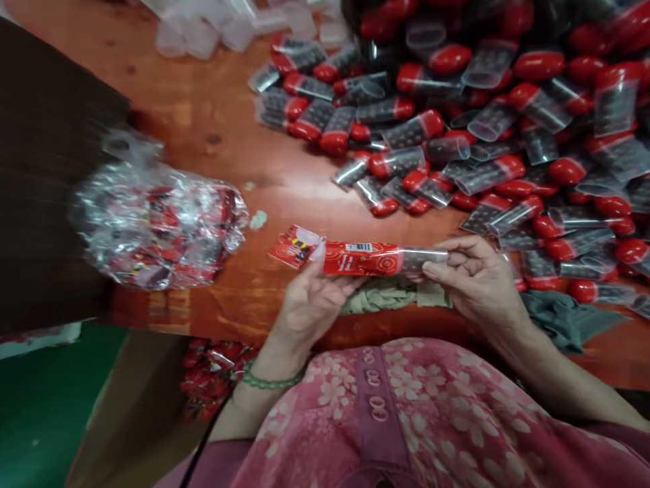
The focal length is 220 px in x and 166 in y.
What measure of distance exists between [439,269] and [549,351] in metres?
0.143

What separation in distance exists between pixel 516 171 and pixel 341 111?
233 millimetres

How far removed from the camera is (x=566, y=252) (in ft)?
0.763

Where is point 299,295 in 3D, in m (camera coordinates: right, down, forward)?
(-0.025, 0.067, 0.218)

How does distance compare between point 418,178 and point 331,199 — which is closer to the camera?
point 418,178

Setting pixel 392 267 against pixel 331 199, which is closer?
pixel 392 267

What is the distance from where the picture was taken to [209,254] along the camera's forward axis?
0.329 metres

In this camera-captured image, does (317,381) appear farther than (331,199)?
No

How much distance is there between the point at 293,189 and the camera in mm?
326

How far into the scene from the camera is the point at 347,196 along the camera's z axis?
313mm

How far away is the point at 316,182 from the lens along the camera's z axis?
319 millimetres

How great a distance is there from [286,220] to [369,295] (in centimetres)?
18.2

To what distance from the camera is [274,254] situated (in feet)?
1.069

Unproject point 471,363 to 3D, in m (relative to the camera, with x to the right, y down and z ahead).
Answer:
(0.149, 0.161, 0.203)

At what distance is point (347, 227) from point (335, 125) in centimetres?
17.3

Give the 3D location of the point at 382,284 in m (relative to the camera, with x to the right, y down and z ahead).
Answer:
(0.076, 0.072, 0.280)

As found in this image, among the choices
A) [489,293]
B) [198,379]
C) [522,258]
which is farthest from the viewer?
[198,379]

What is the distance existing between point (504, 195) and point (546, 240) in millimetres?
95

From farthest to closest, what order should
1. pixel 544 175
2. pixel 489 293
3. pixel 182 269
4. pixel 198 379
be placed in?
pixel 198 379 → pixel 182 269 → pixel 544 175 → pixel 489 293

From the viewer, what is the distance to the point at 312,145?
1.045ft

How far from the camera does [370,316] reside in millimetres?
296

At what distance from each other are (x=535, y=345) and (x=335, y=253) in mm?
212

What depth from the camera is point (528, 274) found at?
0.856 ft
